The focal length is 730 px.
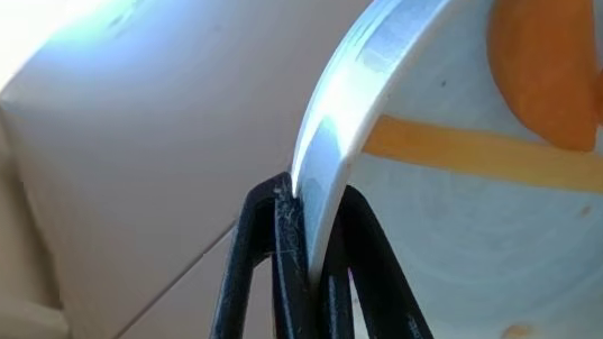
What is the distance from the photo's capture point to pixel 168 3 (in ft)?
2.045

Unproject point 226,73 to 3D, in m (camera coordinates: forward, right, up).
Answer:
(0.545, -0.057, 0.070)

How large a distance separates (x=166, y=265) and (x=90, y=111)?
19.1 centimetres

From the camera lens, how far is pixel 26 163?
649 mm

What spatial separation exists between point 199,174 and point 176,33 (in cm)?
14.4

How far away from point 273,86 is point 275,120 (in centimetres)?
2.9

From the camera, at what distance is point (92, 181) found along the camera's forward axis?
0.583 meters

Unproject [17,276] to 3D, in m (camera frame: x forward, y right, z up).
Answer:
(0.564, -0.228, -0.085)

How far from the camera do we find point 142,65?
23.96 inches

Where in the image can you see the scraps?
[544, 37]

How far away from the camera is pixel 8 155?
0.666 metres

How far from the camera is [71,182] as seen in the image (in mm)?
599

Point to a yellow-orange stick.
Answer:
[538, 164]

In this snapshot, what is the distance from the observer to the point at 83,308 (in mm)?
533

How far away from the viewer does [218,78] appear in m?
0.548
